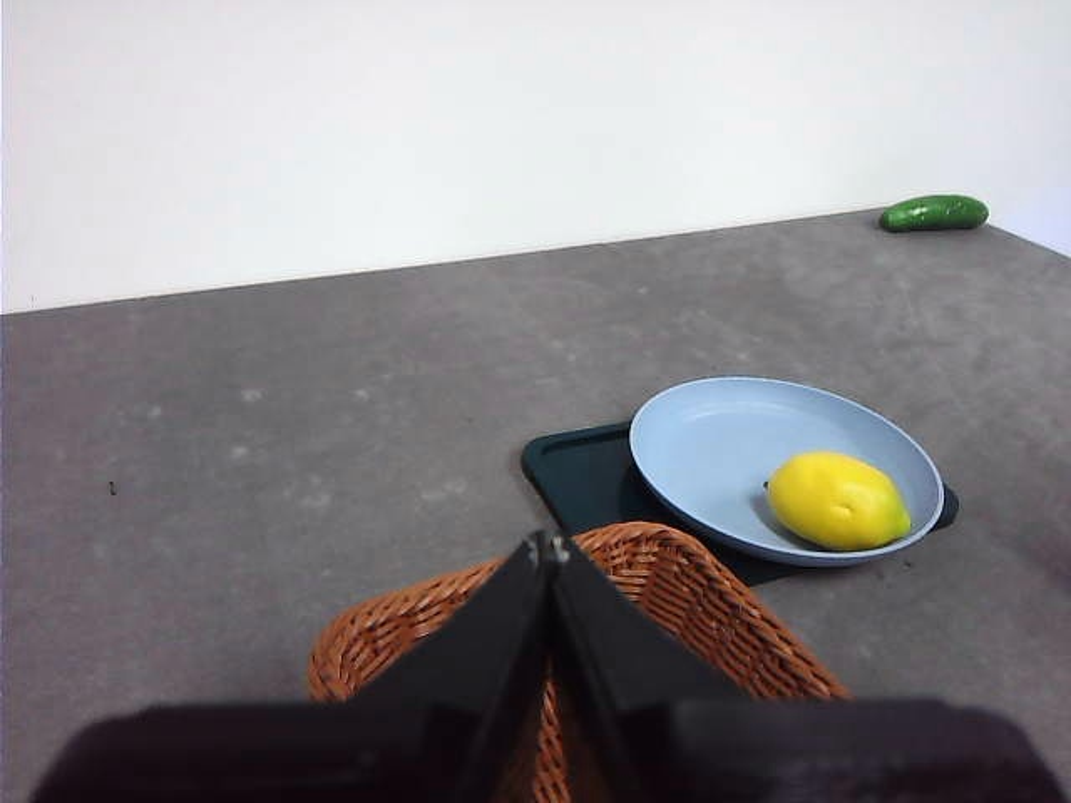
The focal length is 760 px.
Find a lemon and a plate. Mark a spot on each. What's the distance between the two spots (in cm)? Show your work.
Lemon: at (830, 497), depth ≈ 44.3 cm
Plate: at (708, 439), depth ≈ 56.7 cm
Difference in the image plane ≈ 5.2 cm
Depth difference = 56.7 - 44.3 = 12.4 cm
Total distance = sqrt(difference in the image plane^2 + depth difference^2) = sqrt(5.2^2 + 12.4^2) = 13.4 cm
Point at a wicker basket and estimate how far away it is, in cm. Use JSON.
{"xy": [660, 567], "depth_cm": 39.0}
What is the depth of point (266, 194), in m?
0.715
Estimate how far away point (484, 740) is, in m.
0.076
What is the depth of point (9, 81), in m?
0.595
